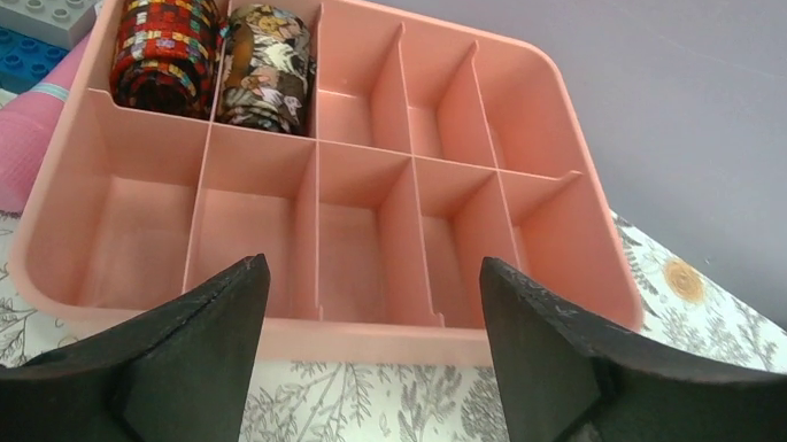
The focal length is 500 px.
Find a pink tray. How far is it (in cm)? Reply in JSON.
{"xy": [437, 177], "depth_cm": 31.8}
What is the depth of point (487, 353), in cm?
26.6
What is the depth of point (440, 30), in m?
0.360
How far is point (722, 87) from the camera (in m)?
0.368
